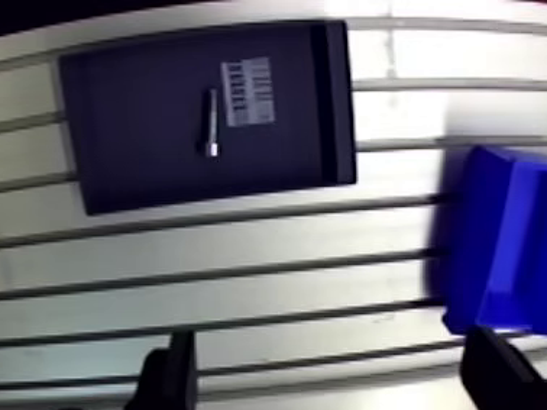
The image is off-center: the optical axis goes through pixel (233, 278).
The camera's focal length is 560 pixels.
1. Determine the 3D coordinates of the white printed label in the camera frame, defined as x right, y down, z forward, and express them in cm.
[1.0, -15.2, 39.7]
